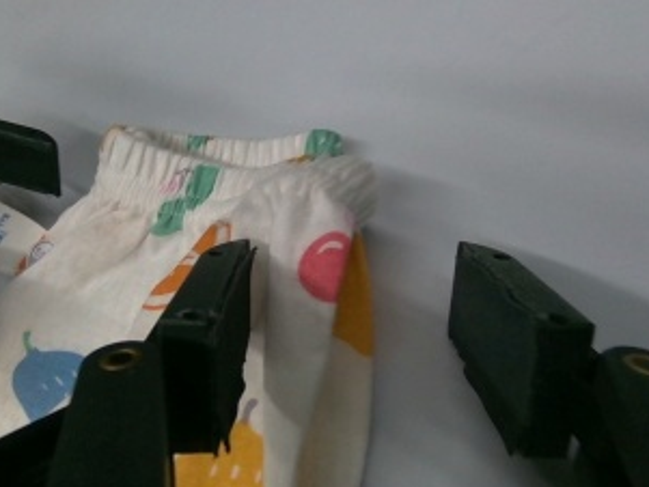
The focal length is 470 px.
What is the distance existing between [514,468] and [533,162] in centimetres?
7.1

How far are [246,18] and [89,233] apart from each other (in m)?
0.114

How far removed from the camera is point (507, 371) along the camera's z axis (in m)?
0.073

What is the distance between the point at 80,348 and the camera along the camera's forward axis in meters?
0.113

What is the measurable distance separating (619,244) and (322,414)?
0.246 feet

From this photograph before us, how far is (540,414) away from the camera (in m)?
0.069

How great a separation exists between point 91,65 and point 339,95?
0.151m

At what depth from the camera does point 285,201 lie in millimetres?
88

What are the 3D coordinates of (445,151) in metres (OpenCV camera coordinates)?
(0.033, -0.025, 0.130)

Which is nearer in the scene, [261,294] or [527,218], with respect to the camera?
[261,294]

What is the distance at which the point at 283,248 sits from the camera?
8.3 cm

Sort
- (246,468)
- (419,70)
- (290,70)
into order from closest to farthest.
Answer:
(246,468), (419,70), (290,70)

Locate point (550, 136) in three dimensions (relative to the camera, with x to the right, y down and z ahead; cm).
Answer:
(5.7, -2.7, 12.0)

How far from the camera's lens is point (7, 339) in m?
0.133

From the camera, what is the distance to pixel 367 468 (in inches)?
4.08

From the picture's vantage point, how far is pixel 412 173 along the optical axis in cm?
13.1

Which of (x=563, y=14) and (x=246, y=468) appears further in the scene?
(x=563, y=14)

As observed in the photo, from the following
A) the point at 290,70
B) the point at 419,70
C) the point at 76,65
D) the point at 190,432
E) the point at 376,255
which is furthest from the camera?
the point at 76,65

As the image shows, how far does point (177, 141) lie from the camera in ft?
0.508

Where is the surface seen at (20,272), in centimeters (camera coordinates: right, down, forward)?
(-10.1, 1.0, 15.1)

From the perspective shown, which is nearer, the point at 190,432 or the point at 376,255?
the point at 190,432

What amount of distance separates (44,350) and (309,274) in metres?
0.088

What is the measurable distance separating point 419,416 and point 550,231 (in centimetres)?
5.2
